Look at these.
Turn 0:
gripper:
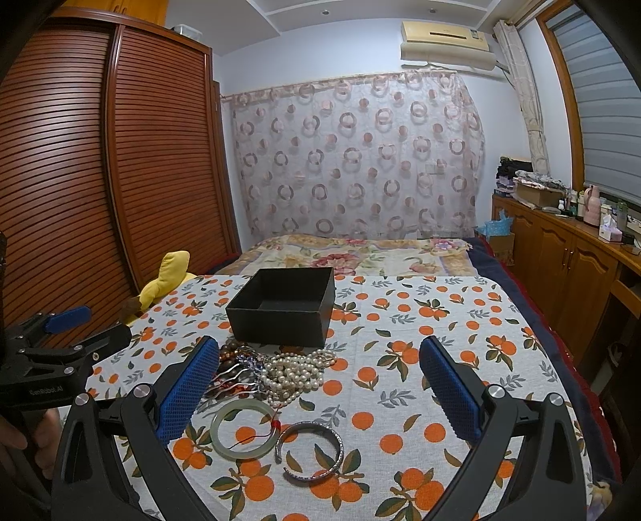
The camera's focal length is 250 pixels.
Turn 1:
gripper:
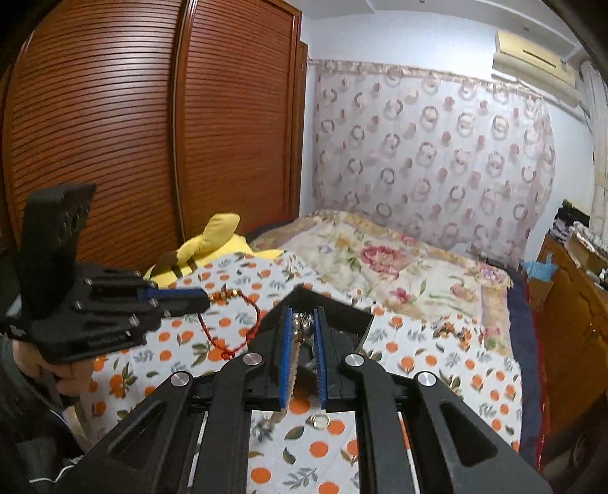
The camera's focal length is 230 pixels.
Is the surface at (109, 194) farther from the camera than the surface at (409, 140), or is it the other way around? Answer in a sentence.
Of the surface at (109, 194) and the surface at (409, 140), the camera is farther from the surface at (409, 140).
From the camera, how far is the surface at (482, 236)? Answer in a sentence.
Along the camera's viewing axis, the surface at (482, 236) is 1.58 meters out.
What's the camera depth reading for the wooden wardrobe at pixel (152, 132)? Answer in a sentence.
The depth of the wooden wardrobe at pixel (152, 132) is 0.64 meters.
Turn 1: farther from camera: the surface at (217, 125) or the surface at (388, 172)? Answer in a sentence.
In terms of distance to the camera, between the surface at (217, 125) and the surface at (388, 172) the larger belongs to the surface at (388, 172).
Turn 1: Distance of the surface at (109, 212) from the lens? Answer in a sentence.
From the lens, the surface at (109, 212) is about 0.61 meters away.
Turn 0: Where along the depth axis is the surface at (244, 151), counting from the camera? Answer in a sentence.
The surface at (244, 151) has a depth from the camera of 2.13 meters.
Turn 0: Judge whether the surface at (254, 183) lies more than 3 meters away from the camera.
no
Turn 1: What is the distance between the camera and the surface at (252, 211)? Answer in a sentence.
The distance between the lens and the surface at (252, 211) is 1.21 meters.
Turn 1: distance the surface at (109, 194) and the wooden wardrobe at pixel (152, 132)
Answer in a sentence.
The real-world distance between the surface at (109, 194) and the wooden wardrobe at pixel (152, 132) is approximately 0.28 meters.
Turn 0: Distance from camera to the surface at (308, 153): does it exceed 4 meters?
no
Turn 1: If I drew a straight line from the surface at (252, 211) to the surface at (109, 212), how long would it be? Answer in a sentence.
The straight-line distance between the surface at (252, 211) and the surface at (109, 212) is 0.73 meters.
